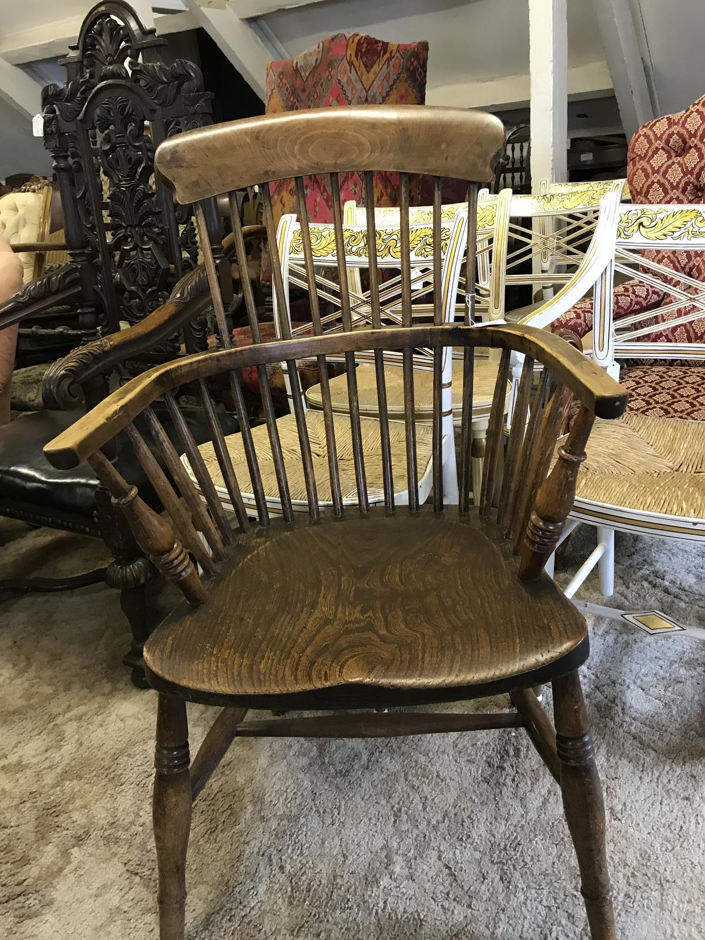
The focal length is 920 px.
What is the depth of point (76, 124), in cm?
173.5
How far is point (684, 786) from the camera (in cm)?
128.0
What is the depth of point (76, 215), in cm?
176.7
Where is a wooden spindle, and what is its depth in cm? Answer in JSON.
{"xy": [376, 325], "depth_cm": 124.5}
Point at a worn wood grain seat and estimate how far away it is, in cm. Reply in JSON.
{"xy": [371, 615], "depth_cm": 102.2}
